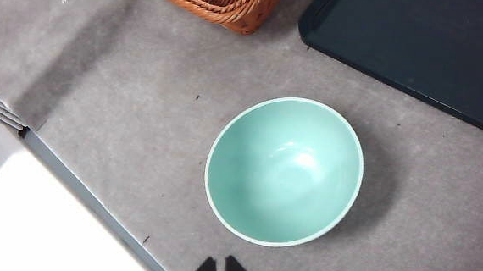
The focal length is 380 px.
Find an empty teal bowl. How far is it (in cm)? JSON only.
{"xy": [285, 169], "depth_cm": 34.3}
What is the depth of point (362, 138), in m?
0.332
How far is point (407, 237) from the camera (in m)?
0.292
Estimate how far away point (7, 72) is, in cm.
53.9
